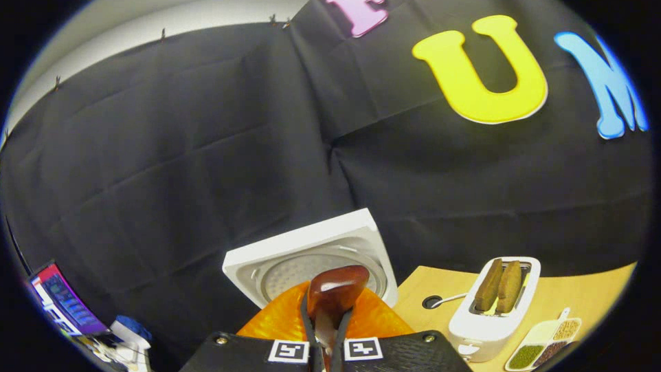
Looking through the camera, the spot at (312, 219) is about 80cm away.
The scene depth at the spot at (321, 113) is 76cm.
Of the two, the spot at (275, 68) and the spot at (175, 109), the farther is the spot at (275, 68).
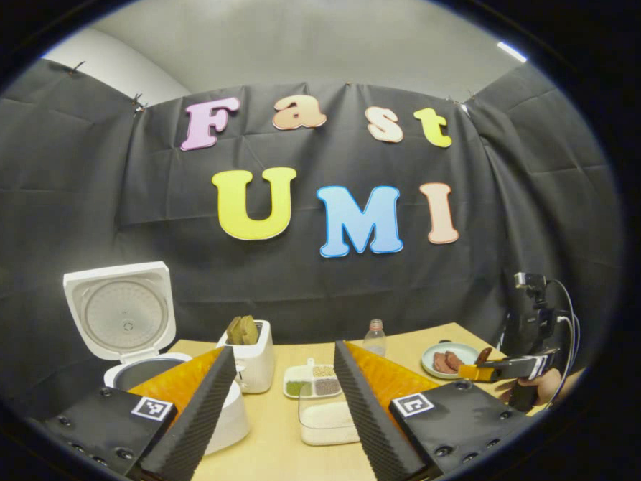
Looking through the camera, the spot at (175, 187) is about 86cm away.
The scene depth at the spot at (331, 302) is 93cm.
